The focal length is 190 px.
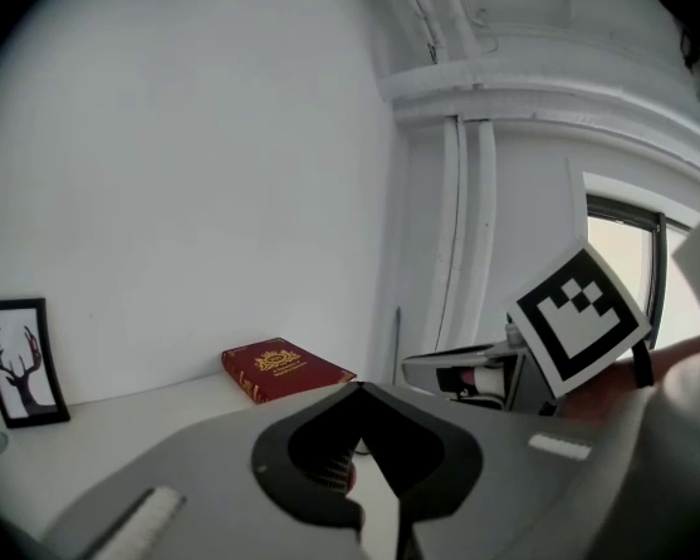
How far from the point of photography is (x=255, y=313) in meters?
0.471

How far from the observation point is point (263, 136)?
16.10 inches

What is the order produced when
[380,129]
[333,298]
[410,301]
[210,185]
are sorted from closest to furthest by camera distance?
[210,185], [333,298], [380,129], [410,301]

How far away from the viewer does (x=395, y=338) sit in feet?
4.304

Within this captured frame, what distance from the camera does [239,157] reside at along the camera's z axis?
0.376 metres

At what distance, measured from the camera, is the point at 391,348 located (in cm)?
131.1

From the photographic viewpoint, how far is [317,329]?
0.676 m

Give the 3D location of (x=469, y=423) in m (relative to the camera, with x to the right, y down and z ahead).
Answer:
(0.044, 0.054, 0.053)

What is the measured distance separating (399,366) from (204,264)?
132.8 centimetres

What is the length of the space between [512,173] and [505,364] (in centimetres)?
138.2

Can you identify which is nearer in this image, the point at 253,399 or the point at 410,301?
the point at 253,399

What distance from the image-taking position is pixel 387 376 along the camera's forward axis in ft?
4.364

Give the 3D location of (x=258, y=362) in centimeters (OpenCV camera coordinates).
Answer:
(-20.6, 18.1, 38.0)

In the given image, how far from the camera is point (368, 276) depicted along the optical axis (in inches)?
37.25

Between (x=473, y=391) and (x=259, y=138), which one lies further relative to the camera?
(x=259, y=138)

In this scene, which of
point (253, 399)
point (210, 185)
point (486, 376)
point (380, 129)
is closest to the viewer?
point (486, 376)

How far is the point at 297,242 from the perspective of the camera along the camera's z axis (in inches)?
22.06

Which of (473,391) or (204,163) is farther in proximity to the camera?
(204,163)

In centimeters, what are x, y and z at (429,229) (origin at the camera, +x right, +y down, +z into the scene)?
(51.8, -34.0, 117.7)

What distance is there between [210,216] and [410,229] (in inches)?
45.74

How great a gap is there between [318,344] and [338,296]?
0.203 m

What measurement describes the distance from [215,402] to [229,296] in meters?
0.234

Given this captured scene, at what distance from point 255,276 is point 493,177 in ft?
3.897
